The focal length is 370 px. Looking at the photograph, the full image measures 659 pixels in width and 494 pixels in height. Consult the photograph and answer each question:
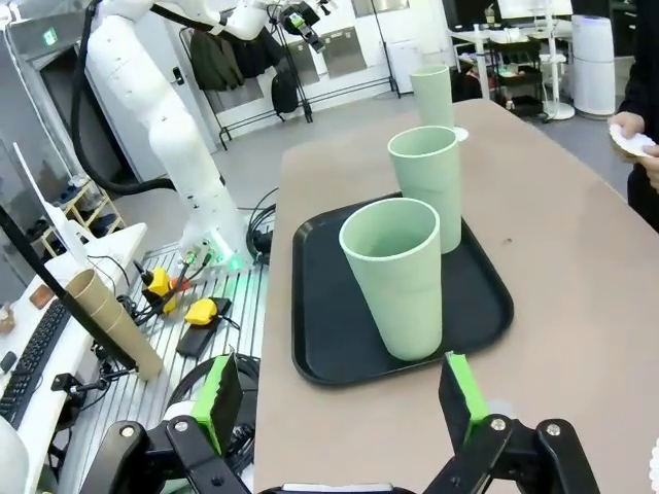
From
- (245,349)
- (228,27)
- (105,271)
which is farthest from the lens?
(105,271)

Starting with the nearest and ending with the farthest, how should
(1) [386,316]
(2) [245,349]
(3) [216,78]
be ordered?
(1) [386,316], (2) [245,349], (3) [216,78]

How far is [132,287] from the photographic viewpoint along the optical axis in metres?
0.935

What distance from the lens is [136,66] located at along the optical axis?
608 millimetres

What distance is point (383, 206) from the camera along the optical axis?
347 millimetres

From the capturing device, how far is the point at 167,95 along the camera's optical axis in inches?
26.60

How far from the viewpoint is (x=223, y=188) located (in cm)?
84.3

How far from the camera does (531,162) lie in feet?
2.014

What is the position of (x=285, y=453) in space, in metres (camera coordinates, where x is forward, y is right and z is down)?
(0.347, -0.046, 0.199)

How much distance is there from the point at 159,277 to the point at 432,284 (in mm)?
689

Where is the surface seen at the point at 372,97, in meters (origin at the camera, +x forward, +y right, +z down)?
(4.042, 0.488, -1.881)

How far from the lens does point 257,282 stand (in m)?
0.822

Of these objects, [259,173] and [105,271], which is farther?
[259,173]

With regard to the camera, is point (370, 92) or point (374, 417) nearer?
point (374, 417)

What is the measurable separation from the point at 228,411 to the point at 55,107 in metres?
5.500

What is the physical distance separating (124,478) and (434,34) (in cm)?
455.6

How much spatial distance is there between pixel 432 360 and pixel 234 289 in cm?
56.1

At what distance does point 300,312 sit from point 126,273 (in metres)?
0.714

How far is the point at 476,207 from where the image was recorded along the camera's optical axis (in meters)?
0.559

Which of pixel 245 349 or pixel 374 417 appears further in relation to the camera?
pixel 245 349

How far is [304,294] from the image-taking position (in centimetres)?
52.1

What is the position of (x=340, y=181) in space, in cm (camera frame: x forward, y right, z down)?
(74.5, 2.1, -15.7)

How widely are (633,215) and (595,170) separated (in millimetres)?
1973
